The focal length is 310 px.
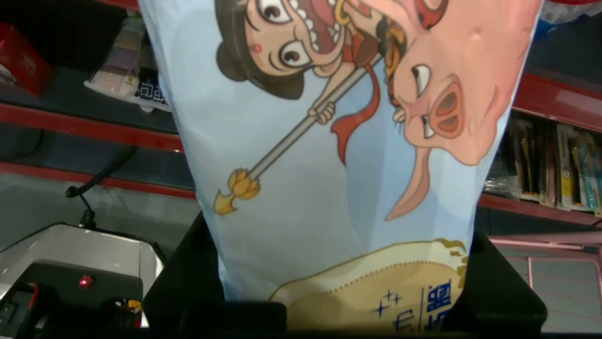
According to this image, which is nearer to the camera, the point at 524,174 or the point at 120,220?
the point at 524,174

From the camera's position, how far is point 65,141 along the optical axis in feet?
3.063

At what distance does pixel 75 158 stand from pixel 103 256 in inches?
12.88

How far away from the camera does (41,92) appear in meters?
0.580

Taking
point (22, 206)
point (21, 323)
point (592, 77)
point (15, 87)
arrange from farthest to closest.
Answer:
point (22, 206) → point (21, 323) → point (15, 87) → point (592, 77)

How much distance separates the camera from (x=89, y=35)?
62.2 cm

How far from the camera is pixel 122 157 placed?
0.952m

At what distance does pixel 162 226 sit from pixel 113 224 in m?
0.149

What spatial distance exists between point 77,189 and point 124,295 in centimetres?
35.7

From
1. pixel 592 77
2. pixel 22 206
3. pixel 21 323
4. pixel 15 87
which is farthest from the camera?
pixel 22 206

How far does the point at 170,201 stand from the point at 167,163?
13.4 centimetres

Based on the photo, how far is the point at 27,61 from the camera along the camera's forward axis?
528mm

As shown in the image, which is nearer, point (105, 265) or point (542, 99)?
point (542, 99)

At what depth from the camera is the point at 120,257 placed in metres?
0.833

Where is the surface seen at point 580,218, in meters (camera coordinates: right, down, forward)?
(0.766, 0.134, 0.828)

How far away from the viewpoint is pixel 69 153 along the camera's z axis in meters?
0.932

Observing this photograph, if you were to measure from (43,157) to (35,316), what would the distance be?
1.459 feet

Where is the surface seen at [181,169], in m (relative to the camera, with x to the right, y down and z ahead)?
(-0.377, 0.002, 0.986)

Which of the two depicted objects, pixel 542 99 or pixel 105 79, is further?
pixel 105 79

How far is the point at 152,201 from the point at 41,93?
1.641 ft

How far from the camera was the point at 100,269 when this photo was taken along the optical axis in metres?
0.819

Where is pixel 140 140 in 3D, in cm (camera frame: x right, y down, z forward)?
(-32.5, -5.9, 63.2)

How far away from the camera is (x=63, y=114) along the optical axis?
1.920ft
